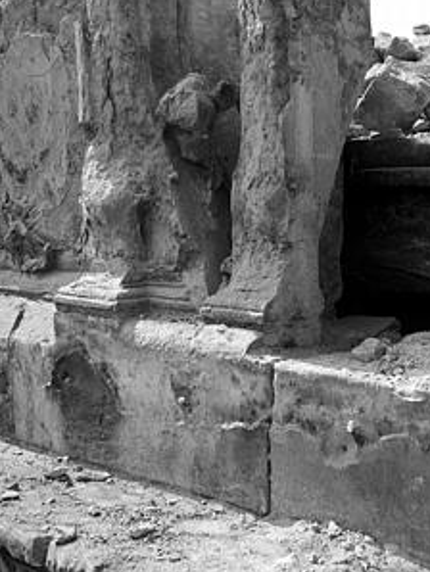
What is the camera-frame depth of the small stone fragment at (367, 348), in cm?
282.2
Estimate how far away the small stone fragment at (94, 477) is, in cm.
348.4
